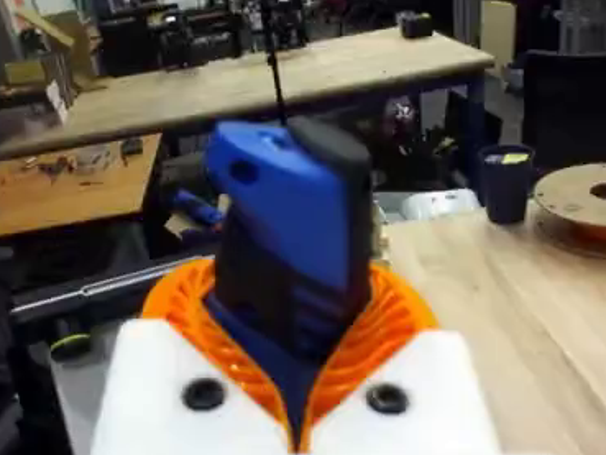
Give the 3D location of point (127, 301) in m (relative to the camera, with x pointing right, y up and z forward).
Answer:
(-0.086, -0.036, 0.291)

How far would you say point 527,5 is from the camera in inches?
158.70

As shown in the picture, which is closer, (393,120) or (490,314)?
(490,314)

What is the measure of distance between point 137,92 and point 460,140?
1.531m

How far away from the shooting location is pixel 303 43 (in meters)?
3.137

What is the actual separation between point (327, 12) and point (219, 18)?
154.0 cm

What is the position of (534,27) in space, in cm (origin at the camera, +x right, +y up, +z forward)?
(154.6, 134.3, 408.3)

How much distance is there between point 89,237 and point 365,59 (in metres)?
1.611

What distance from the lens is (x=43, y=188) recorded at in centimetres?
171.4

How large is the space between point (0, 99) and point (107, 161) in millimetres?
875

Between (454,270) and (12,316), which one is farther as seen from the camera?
(454,270)

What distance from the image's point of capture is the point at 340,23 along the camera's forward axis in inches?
203.02

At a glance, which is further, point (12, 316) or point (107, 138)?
point (107, 138)

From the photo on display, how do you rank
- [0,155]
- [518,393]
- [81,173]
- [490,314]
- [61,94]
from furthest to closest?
[61,94] → [0,155] → [81,173] → [490,314] → [518,393]

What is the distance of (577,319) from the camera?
2.301ft

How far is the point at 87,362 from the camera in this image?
279 mm

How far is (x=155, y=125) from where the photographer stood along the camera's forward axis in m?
2.264

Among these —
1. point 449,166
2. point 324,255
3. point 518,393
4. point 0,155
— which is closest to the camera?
point 324,255

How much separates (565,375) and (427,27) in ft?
8.275

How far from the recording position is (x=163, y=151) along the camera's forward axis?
6.361 feet

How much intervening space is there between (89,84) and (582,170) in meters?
2.724

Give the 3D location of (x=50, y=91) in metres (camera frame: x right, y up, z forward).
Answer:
(-1.063, 0.574, 2.490)

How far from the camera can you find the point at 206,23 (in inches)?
157.37
